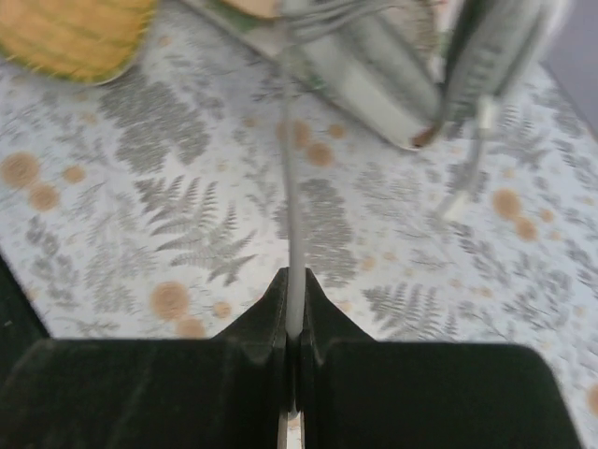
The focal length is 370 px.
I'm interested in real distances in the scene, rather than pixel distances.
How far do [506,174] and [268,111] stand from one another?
32.0cm

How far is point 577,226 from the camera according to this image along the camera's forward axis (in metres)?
0.481

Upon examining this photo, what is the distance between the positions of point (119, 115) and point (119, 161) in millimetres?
55

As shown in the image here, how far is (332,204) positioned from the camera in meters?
0.438

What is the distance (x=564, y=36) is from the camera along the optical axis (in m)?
0.498

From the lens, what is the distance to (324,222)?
43.3 centimetres

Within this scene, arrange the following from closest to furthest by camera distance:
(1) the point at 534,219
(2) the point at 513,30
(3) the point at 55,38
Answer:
(2) the point at 513,30
(3) the point at 55,38
(1) the point at 534,219

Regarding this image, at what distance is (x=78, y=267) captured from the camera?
1.267 ft

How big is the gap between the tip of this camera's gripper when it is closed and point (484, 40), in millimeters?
175

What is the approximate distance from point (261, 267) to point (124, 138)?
8.41 inches

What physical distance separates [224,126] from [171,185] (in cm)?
9.4

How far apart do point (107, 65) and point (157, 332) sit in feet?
0.974

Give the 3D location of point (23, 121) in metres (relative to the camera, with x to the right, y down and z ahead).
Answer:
(-0.307, -0.120, 0.404)

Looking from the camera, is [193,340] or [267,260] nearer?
[193,340]

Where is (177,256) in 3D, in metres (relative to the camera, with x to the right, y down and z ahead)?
(-0.133, 0.031, 0.402)

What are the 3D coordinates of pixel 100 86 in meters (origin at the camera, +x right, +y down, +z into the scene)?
(-0.231, -0.165, 0.422)

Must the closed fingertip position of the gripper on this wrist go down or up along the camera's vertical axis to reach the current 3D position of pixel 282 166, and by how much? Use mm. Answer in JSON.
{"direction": "up", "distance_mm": 92}

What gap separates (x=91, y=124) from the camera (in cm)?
41.4

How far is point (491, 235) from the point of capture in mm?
460

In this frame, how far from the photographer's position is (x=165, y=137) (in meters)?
0.423

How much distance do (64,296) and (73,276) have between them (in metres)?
0.021

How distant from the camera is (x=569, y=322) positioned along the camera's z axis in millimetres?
455

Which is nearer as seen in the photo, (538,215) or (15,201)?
(15,201)

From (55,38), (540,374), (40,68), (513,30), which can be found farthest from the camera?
(55,38)

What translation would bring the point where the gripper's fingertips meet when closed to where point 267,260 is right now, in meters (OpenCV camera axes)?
(-0.034, 0.017, 0.266)

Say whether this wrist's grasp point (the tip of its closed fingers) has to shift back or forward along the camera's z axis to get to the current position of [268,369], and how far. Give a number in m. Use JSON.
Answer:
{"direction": "back", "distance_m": 0.106}

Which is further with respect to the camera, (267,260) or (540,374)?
(267,260)
